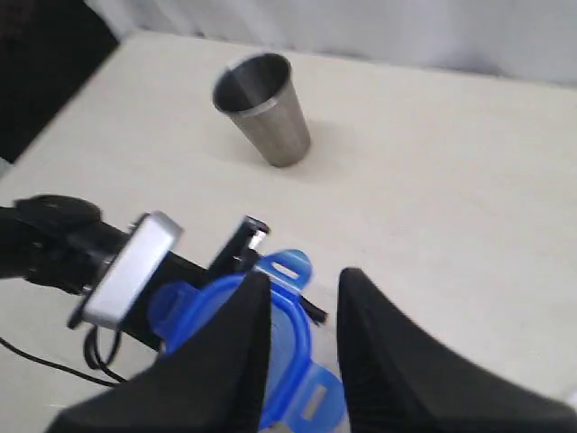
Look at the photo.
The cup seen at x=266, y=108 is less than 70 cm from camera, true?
Yes
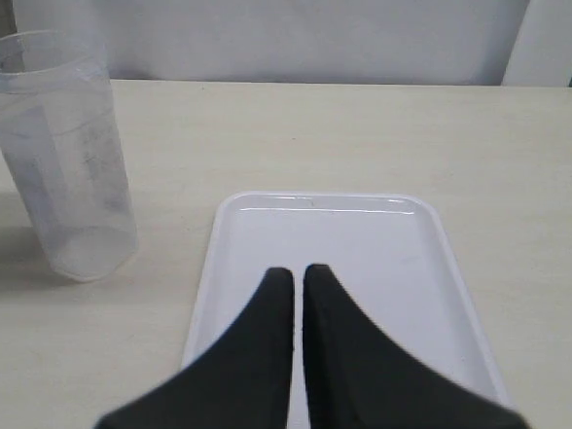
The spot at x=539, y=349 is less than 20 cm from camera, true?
No
